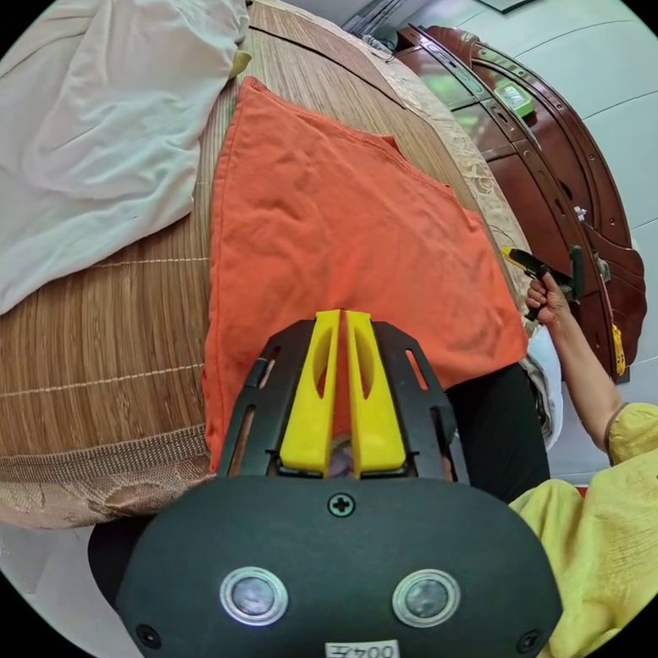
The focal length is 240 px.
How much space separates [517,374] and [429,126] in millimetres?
891

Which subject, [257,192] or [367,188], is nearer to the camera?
[257,192]

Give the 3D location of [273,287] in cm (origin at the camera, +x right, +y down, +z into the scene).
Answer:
(-3.6, -2.7, 15.4)

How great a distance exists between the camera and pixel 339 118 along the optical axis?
0.289 meters

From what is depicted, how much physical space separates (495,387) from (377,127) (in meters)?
0.541

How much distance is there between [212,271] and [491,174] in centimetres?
102.2

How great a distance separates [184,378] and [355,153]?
0.307 metres

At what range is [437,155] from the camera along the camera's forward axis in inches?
21.42

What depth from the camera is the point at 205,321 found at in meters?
0.134

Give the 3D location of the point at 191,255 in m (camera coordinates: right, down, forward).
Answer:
(-0.090, -0.047, 0.137)

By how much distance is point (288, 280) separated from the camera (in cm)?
16.0

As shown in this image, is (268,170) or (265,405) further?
(268,170)

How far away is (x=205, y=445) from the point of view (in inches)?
4.59

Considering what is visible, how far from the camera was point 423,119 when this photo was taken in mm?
630

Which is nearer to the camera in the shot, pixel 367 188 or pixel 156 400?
pixel 156 400

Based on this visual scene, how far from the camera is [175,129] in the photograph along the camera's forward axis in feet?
0.399

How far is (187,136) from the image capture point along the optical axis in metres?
0.126

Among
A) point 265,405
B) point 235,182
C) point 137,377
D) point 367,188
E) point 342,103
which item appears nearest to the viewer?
point 265,405

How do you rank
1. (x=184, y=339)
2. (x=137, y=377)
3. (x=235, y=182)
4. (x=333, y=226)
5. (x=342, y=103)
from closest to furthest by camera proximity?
(x=137, y=377) < (x=184, y=339) < (x=235, y=182) < (x=333, y=226) < (x=342, y=103)

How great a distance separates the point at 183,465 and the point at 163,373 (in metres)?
0.053

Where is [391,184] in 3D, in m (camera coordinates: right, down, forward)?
(0.084, -0.198, 0.284)

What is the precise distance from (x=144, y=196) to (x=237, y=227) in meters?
0.068

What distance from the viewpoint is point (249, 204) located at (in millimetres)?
158
